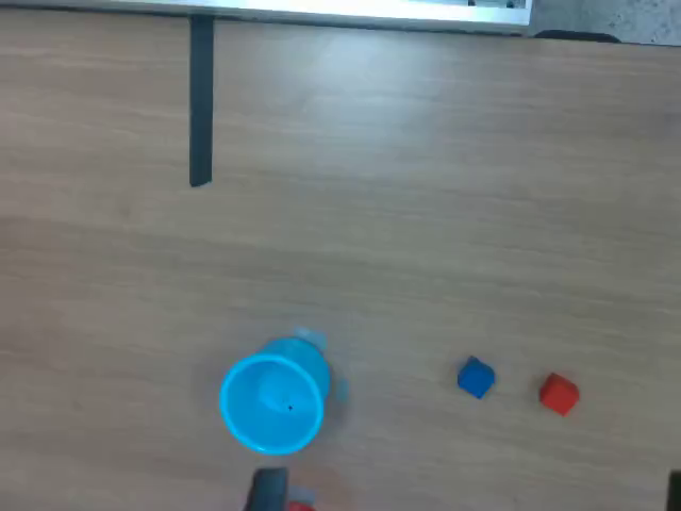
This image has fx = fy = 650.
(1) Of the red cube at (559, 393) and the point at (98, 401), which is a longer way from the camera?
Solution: The point at (98, 401).
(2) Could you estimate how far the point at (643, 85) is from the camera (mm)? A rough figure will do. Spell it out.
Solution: Five hundred fifty-one millimetres.
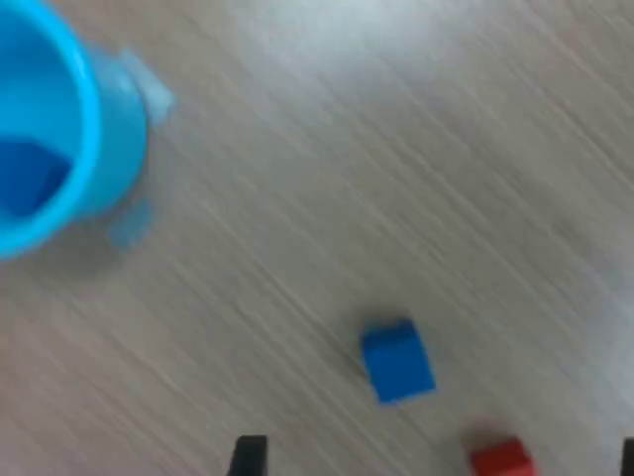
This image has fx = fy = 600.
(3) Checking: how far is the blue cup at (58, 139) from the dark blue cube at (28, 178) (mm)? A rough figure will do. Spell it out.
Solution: Thirty millimetres.
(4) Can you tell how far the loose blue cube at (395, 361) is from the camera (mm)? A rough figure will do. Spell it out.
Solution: Two hundred fifty-four millimetres.
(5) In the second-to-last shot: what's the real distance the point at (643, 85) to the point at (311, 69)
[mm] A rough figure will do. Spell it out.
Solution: Two hundred eighty-seven millimetres.
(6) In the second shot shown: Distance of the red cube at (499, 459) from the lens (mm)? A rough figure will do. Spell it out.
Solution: Two hundred seventy millimetres.
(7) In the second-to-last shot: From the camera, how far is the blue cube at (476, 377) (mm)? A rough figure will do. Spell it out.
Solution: Six hundred seven millimetres.
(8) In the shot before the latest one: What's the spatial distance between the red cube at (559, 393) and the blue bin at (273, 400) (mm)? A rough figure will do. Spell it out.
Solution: Two hundred eighty-one millimetres.
